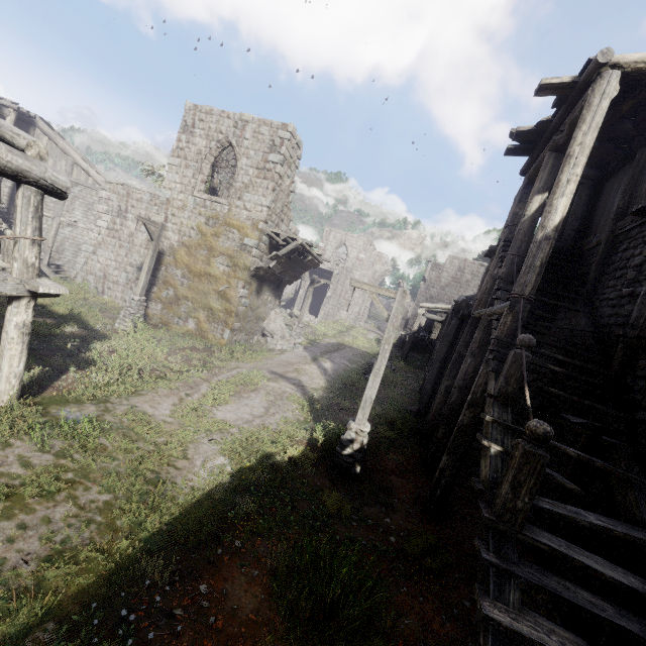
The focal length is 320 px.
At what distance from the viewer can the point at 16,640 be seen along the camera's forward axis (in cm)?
308

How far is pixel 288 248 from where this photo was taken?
53.0ft

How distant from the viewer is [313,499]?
6.61 m

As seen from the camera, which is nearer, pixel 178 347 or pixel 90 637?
pixel 90 637

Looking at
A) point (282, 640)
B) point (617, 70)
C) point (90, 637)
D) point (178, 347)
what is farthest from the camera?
point (178, 347)

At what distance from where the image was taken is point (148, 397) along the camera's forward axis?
8586 millimetres

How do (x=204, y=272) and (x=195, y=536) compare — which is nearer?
(x=195, y=536)

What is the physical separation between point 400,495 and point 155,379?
7446 millimetres

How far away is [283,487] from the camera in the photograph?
22.2ft

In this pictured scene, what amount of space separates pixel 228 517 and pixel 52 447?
335 centimetres

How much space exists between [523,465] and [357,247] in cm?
3665

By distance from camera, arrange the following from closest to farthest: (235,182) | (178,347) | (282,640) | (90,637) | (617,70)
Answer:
(90,637) < (282,640) < (617,70) < (178,347) < (235,182)

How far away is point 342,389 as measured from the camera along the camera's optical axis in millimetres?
14500

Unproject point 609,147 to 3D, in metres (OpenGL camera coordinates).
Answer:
(8.02, 4.91, -9.05)

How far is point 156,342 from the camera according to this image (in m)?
14.0

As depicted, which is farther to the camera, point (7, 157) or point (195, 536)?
point (7, 157)

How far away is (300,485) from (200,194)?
15.0 m

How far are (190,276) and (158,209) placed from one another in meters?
4.01

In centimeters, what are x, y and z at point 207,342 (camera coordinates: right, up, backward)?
(-569, -97, -1589)

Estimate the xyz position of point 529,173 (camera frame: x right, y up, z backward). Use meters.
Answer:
(6.82, 4.95, -10.66)

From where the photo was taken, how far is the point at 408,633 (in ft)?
14.5

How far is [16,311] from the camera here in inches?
254

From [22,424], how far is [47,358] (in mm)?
4978
